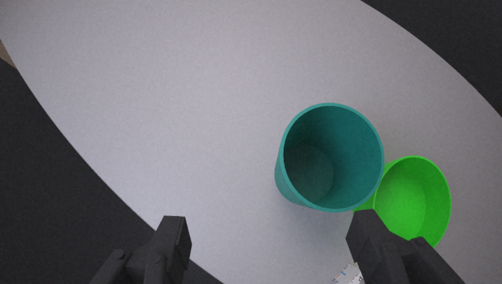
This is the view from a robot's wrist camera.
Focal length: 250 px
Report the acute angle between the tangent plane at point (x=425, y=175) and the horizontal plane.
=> Roughly 90 deg.
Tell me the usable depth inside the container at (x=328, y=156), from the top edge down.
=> Roughly 12.5 centimeters.
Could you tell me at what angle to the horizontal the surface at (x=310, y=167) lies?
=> Roughly 0 deg.
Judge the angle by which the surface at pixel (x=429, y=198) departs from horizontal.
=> Roughly 90 deg.
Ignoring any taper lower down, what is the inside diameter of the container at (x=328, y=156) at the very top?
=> Roughly 8.9 centimeters.
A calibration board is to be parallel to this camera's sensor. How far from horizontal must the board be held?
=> Roughly 14 deg.
